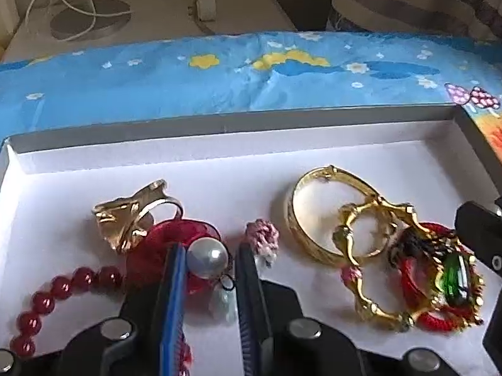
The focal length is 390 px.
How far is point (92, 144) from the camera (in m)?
0.211
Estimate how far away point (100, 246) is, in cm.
18.7
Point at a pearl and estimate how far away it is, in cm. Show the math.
Pixel: (207, 253)
Edge pixels: (208, 236), (208, 279)
Span in the image = 279 - 236 = 43 px
True span: about 1.4 cm
Distance from the camera = focal length * true span / span in the image = 390 * 1.4 / 43 = 12.7 cm
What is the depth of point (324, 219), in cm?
19.9
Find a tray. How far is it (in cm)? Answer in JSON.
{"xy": [231, 171], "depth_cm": 22.0}
